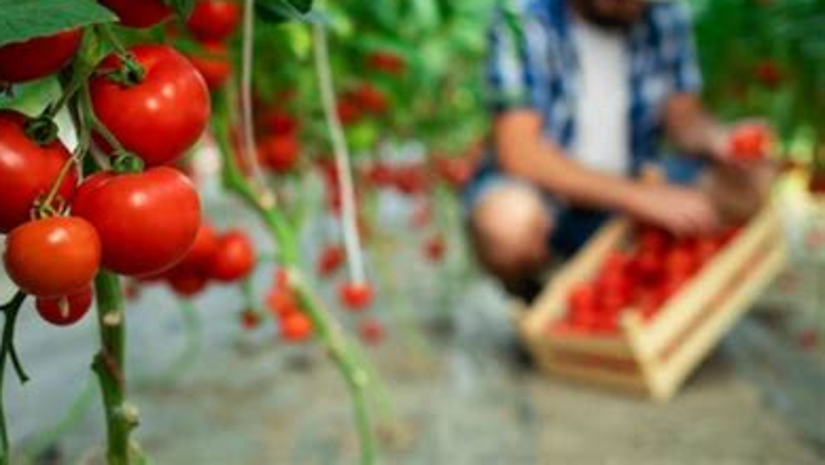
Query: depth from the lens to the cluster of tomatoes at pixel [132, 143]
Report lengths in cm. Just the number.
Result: 96.8
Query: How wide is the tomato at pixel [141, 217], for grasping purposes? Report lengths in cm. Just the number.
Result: 7.8
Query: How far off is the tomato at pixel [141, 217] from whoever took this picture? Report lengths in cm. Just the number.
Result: 93.8
